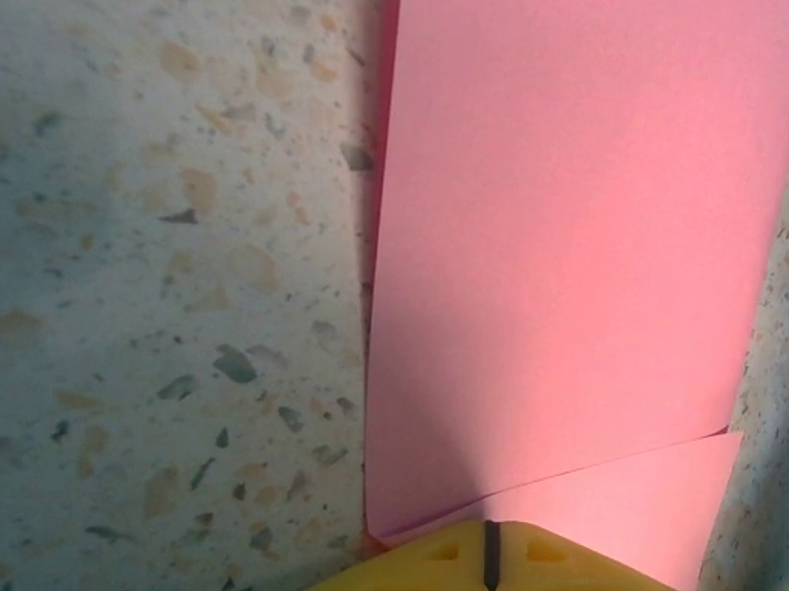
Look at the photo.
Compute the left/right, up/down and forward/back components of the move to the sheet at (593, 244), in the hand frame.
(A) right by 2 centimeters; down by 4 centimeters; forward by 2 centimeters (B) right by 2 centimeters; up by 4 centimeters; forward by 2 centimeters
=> B
